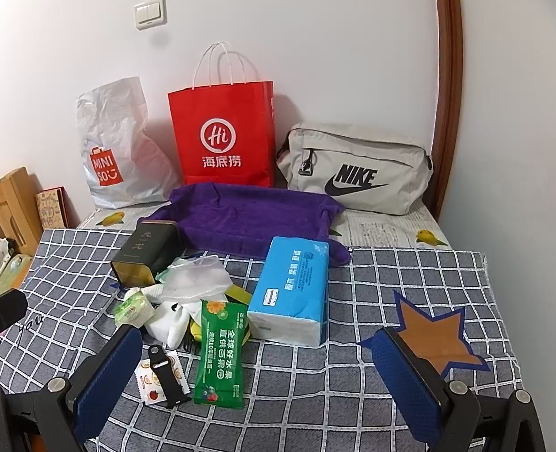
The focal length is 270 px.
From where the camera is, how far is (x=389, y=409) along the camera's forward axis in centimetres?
23.7

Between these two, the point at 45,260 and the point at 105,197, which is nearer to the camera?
the point at 45,260

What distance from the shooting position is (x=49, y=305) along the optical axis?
0.35 m

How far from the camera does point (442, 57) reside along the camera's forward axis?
553 millimetres

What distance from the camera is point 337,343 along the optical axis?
0.32 meters

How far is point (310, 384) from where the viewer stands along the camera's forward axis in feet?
0.89

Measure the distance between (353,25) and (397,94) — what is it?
0.734ft

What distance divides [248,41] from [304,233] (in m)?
0.51

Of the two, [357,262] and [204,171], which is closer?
[357,262]

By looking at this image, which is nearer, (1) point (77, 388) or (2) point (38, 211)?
(1) point (77, 388)

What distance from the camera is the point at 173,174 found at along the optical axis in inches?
26.48

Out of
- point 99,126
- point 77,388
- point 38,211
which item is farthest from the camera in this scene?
point 38,211

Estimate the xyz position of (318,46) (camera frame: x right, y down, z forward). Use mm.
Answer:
(112, -465, 589)

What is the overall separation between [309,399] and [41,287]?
52.3cm

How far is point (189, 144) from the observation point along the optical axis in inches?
24.36

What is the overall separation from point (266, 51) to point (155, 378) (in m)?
0.73

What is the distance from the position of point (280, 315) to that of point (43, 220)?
1064mm

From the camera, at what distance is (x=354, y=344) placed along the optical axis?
315mm

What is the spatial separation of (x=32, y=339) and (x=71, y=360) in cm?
11.8

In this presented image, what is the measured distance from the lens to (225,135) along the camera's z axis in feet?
1.96

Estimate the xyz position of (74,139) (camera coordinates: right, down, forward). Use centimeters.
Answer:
(-67.7, -31.3, 69.8)

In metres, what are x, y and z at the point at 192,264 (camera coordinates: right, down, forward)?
(-0.126, 0.056, 0.385)

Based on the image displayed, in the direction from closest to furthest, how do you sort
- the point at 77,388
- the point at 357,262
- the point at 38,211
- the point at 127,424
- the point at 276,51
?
1. the point at 77,388
2. the point at 127,424
3. the point at 357,262
4. the point at 276,51
5. the point at 38,211
